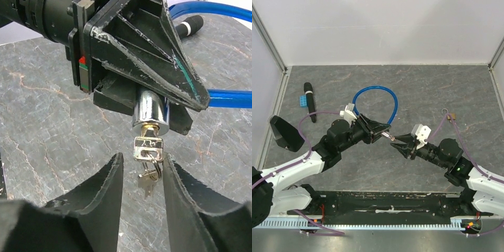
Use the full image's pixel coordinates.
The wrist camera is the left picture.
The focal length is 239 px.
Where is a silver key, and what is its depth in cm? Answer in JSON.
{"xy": [148, 148], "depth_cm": 14.2}
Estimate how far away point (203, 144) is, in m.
0.413
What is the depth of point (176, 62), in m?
0.158
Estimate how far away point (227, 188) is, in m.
0.361
